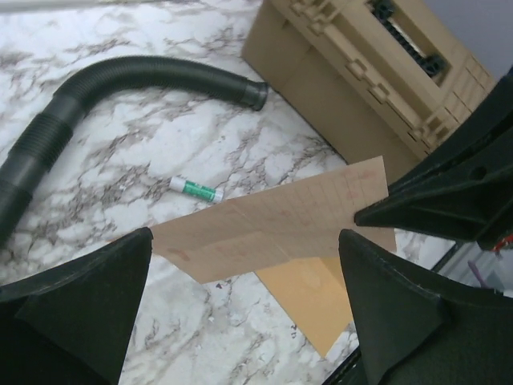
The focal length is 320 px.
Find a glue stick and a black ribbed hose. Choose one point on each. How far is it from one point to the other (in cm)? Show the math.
Glue stick: pixel (179, 184), depth ≈ 46.2 cm
Black ribbed hose: pixel (33, 156), depth ≈ 36.2 cm
Difference in the image plane ≈ 14.9 cm
Depth difference = 46.2 - 36.2 = 10.0 cm
Distance = √(difference in the image plane² + depth difference²) = √(14.9² + 10.0²) = 17.9 cm
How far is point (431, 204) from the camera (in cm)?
20.7
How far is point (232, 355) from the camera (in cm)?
43.5
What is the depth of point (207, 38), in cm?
59.7
